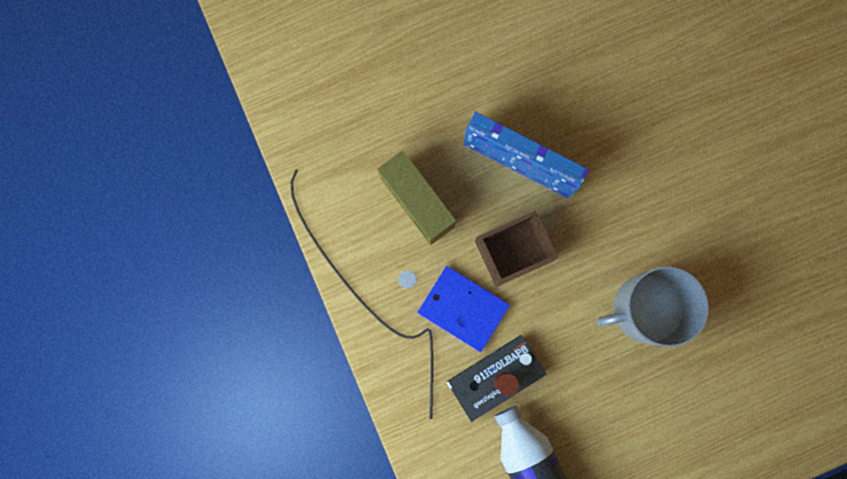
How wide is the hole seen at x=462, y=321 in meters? Roughly 0.014 m.
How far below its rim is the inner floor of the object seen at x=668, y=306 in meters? Roughly 0.079 m.
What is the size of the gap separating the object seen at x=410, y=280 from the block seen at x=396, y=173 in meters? Roughly 0.040 m.
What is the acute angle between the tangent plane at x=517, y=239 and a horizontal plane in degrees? Roughly 0 degrees.
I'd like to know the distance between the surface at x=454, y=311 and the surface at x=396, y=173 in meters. Roughly 0.186 m.
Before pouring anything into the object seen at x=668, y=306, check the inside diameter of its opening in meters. Roughly 0.087 m.
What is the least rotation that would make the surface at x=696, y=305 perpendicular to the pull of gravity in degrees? Roughly 89 degrees.
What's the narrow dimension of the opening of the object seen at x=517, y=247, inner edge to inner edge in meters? Roughly 0.053 m.
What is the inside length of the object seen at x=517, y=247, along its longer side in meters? Roughly 0.067 m.
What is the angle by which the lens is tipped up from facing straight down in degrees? Roughly 6 degrees.
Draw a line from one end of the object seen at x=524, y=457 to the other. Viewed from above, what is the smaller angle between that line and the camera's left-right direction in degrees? Roughly 64 degrees.
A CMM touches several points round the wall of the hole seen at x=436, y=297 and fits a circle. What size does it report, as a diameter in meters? Roughly 0.009 m.
